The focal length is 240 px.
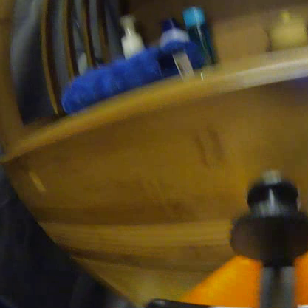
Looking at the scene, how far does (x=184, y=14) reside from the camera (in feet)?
1.284

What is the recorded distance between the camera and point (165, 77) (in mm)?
270

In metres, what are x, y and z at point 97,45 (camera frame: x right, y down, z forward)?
(-0.137, -0.224, 0.423)

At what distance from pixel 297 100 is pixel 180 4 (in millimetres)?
483

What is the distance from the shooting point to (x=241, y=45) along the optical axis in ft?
1.389

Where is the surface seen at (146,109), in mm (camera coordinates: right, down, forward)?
(-6, -29, 144)

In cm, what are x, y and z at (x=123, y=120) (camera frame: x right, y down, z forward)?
(-2.1, -2.3, 15.5)

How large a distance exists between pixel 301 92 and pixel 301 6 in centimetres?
42.4

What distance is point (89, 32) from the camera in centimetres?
39.6

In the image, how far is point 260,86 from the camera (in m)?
0.110

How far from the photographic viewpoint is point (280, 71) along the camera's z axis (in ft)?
0.339

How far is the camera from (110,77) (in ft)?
0.932

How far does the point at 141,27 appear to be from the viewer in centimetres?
50.4

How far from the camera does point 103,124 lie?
163mm
